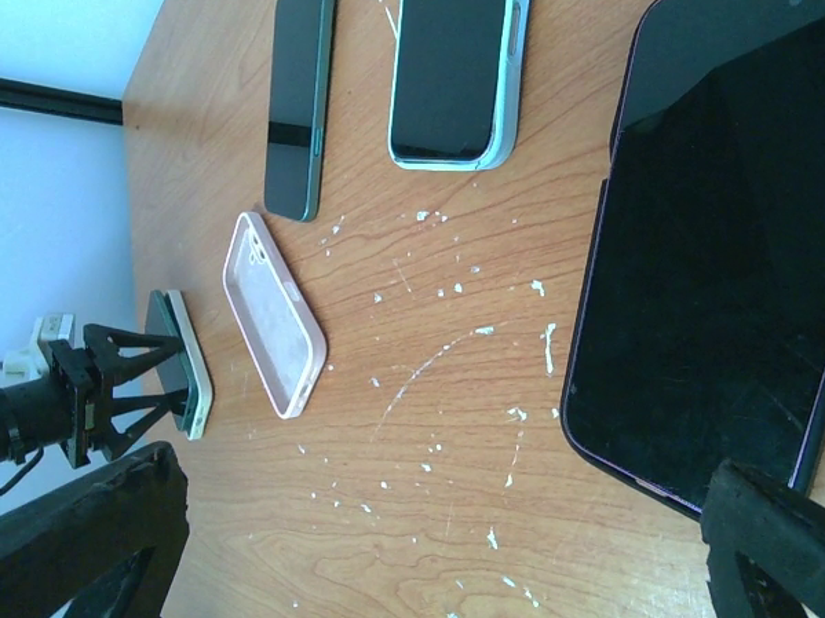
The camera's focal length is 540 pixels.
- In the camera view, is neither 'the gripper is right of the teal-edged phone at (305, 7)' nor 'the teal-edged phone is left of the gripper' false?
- Yes.
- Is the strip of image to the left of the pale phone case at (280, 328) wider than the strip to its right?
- No.
